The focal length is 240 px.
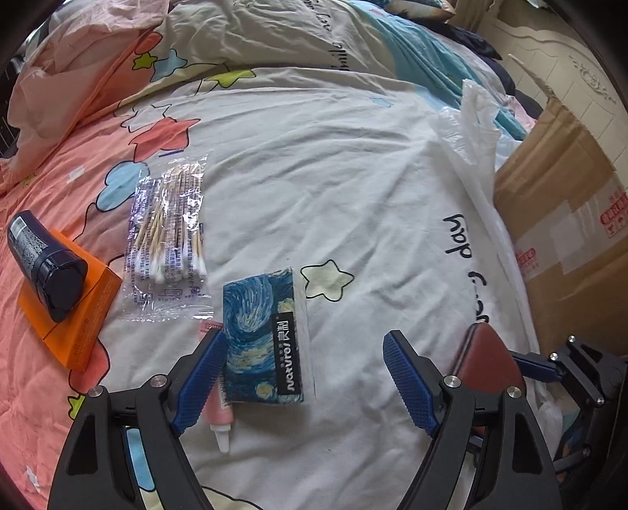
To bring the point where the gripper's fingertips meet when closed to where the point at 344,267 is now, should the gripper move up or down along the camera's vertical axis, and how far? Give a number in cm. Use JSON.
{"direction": "up", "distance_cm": 3.6}

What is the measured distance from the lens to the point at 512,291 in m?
0.166

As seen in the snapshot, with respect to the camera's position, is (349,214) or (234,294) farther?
(349,214)

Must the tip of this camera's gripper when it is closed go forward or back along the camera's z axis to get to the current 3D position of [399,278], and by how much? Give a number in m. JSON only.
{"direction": "forward", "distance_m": 0.026}

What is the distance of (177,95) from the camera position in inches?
8.92

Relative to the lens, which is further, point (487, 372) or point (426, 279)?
point (426, 279)

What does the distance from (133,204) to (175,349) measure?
12.3cm

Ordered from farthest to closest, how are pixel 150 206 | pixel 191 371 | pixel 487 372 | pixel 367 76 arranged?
1. pixel 367 76
2. pixel 150 206
3. pixel 487 372
4. pixel 191 371

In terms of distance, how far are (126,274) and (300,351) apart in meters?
0.131

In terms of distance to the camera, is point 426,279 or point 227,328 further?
point 426,279

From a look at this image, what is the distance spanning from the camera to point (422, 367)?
0.080 m

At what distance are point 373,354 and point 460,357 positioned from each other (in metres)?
0.053

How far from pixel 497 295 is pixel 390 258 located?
11.5cm

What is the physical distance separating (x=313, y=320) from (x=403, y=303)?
6.1 centimetres

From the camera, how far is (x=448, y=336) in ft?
0.468

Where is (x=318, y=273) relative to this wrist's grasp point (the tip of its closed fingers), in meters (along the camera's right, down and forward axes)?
(0.008, -0.032, 0.022)

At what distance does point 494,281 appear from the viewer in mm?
169

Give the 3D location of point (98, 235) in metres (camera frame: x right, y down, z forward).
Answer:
(-0.170, -0.028, 0.144)

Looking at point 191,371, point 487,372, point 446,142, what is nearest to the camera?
point 191,371

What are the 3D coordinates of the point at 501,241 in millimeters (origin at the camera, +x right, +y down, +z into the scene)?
(192, -27, 177)

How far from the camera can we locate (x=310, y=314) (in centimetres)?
14.1

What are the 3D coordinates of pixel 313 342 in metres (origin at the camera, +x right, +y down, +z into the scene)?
(0.005, 0.042, 0.135)

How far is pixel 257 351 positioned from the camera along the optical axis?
4.35 inches

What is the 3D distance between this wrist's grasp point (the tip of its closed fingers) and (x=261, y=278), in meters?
0.038

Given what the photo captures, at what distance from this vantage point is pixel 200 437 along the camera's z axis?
10.5 cm

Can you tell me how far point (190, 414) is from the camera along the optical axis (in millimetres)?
67
